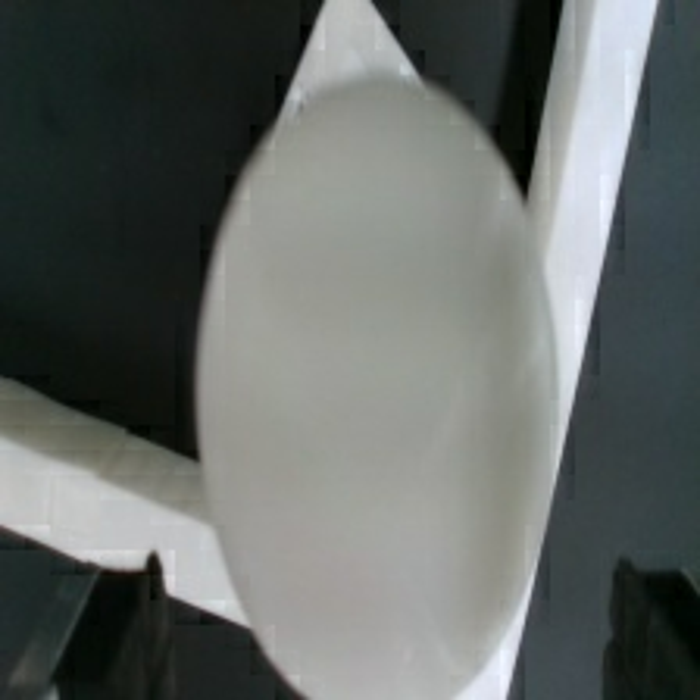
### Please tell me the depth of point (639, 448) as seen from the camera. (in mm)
about 221mm

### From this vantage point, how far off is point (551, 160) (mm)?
about 184mm

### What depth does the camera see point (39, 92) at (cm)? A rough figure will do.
about 20cm

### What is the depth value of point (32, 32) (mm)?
about 194mm

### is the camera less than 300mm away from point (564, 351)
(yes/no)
yes

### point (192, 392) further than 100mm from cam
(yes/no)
yes

